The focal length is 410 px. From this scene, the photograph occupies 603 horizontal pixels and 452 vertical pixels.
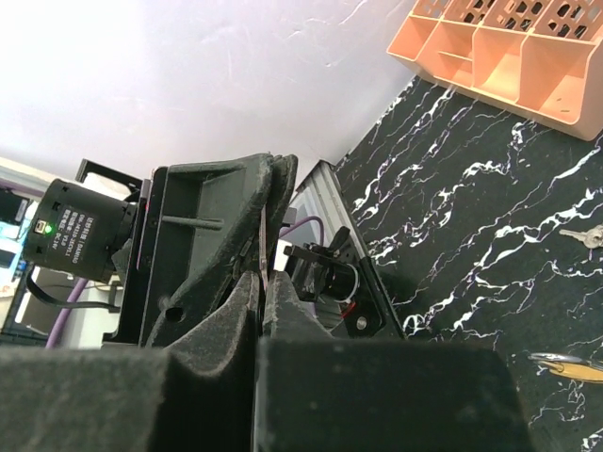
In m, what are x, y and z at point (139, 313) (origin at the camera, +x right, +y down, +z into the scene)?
(-0.078, 0.042, 0.194)

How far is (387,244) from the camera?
0.651 m

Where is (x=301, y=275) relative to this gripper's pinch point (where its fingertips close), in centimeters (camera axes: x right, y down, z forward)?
(1.2, 5.2, 43.7)

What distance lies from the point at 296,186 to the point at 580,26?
1.867 ft

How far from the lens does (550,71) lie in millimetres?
482

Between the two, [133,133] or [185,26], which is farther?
[133,133]

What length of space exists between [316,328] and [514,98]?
0.534 meters

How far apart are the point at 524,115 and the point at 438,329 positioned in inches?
11.31

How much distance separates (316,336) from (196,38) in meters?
0.689

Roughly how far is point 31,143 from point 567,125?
0.826m

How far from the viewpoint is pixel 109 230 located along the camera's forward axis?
9.47 inches

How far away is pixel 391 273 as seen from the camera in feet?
2.044

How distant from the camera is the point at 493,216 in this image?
517 millimetres

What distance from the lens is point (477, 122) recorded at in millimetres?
584

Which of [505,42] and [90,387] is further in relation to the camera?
[505,42]

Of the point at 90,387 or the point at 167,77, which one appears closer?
the point at 90,387

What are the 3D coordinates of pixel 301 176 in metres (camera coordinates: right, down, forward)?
(0.000, -0.108, 0.900)

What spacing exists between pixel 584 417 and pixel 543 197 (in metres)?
0.230

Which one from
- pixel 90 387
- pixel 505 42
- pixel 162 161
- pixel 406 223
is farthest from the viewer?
pixel 162 161

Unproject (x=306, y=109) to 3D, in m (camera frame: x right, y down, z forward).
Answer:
(0.009, -0.223, 0.787)

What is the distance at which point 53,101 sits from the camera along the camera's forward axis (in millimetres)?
681

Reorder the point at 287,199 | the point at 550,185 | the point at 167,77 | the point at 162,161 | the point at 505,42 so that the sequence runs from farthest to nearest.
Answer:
1. the point at 162,161
2. the point at 167,77
3. the point at 505,42
4. the point at 550,185
5. the point at 287,199

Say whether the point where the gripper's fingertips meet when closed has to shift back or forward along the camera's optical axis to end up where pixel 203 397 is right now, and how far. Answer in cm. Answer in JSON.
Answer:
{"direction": "back", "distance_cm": 10.3}

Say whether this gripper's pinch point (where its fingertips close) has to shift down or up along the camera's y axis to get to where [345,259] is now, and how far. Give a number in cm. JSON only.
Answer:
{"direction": "down", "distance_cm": 3.8}

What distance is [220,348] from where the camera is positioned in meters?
0.076

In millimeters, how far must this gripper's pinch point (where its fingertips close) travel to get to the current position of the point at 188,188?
66

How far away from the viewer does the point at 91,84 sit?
67.6cm
